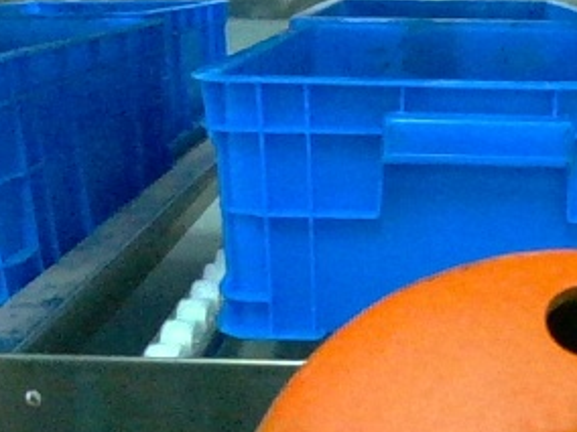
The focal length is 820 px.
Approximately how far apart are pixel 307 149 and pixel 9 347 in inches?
8.13

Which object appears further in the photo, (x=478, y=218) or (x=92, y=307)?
(x=92, y=307)

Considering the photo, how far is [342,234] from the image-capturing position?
481 mm

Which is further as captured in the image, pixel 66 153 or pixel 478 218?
pixel 66 153

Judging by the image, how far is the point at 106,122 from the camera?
0.756 metres

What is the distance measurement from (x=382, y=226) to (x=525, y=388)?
40.5 centimetres

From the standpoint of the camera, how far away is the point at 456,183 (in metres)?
0.456

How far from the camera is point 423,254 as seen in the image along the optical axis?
47.6 centimetres

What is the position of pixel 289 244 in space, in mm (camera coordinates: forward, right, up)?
(488, 2, -18)

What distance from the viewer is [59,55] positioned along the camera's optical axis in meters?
0.650

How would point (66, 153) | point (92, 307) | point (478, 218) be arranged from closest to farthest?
point (478, 218), point (92, 307), point (66, 153)

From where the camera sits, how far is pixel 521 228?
458 mm

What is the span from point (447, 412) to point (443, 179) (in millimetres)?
394

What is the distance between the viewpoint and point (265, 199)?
0.479m

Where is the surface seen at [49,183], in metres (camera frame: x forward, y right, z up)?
(0.637, -0.172, 0.022)

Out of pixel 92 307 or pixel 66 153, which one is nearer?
pixel 92 307

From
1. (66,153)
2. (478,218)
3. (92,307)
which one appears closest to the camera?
(478,218)

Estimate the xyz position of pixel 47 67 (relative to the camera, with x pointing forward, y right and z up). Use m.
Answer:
(0.633, -0.170, 0.105)

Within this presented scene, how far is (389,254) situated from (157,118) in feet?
1.546

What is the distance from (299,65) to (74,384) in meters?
0.412

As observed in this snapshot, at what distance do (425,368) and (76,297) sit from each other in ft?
1.666

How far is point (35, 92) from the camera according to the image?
61.0 cm

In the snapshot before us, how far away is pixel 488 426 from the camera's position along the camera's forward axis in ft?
0.230
